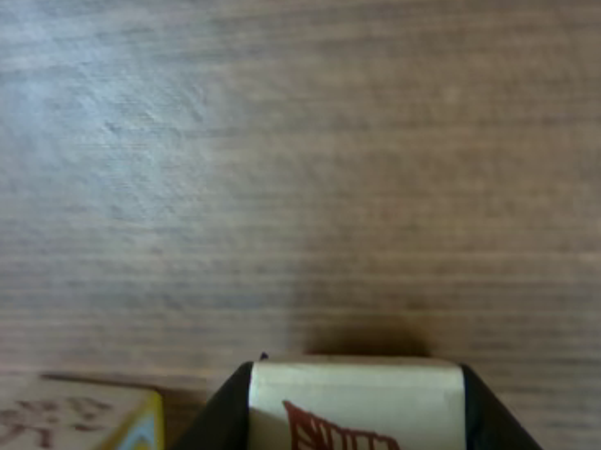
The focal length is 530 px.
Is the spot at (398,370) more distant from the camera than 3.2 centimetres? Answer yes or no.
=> yes
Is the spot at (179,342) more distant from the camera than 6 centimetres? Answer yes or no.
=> yes
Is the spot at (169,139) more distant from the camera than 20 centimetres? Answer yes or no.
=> no
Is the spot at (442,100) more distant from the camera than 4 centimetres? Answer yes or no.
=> yes
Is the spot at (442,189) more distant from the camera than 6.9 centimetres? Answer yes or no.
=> yes
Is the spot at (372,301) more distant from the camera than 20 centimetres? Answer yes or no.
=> no
